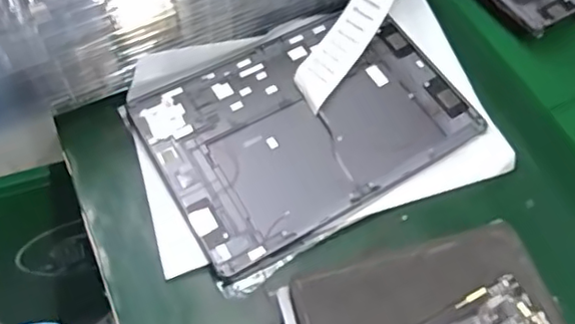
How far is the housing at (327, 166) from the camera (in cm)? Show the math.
Edges: (170, 195), (424, 54)
Physical span ≈ 24.2 cm
Span in pixels = √((424 - 170)² + (195 - 54)²) = 291 px
Focal length ≈ 610 px
Depth = focal length × physical span / span in pixels = 610 × 24.2 / 291 = 50.7 cm
